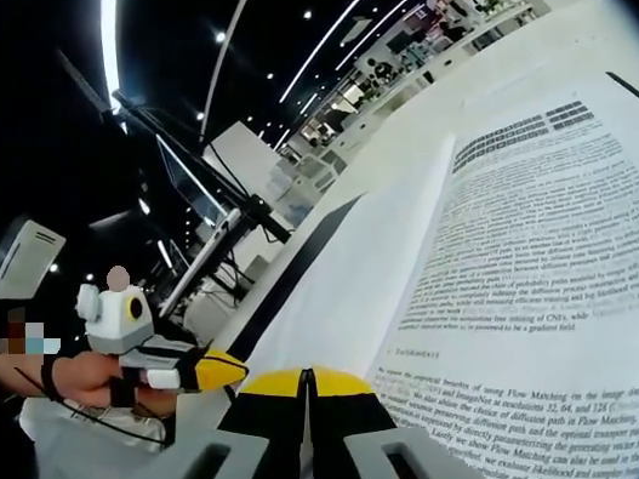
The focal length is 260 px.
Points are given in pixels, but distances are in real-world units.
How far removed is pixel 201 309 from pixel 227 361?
167.6 cm

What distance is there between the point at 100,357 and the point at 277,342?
19.7 cm

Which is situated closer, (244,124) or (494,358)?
(494,358)

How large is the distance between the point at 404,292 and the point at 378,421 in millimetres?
80

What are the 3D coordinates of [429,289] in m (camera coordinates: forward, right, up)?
(0.119, 0.056, -0.024)

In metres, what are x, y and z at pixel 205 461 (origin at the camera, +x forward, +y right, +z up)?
(0.041, -0.028, -0.055)

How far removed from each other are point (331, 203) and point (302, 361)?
40.2 cm

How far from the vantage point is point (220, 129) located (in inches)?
178.31

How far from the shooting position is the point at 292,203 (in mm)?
4246

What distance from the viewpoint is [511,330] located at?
0.066 meters

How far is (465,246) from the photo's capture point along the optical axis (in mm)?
117

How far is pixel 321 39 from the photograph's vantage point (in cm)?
414.0

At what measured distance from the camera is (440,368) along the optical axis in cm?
7.9

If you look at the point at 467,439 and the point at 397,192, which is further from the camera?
the point at 397,192

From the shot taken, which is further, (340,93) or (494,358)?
(340,93)

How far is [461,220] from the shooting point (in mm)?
135

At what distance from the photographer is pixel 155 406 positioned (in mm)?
213

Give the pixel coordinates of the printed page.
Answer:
(536, 255)
